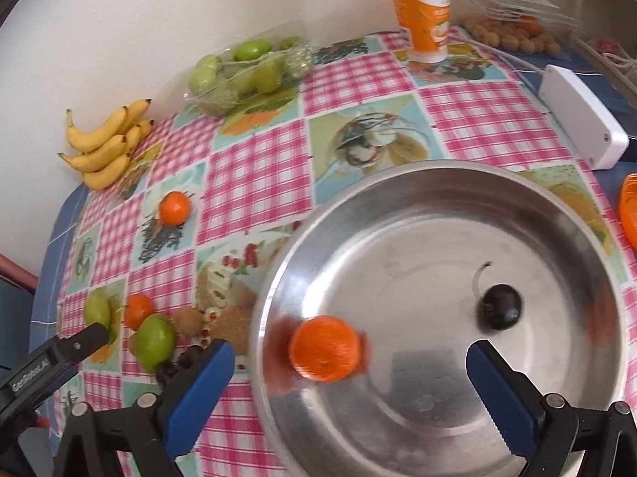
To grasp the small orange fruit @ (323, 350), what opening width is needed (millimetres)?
41 mm
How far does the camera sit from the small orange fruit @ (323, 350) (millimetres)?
145 mm
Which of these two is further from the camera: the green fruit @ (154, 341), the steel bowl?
the green fruit
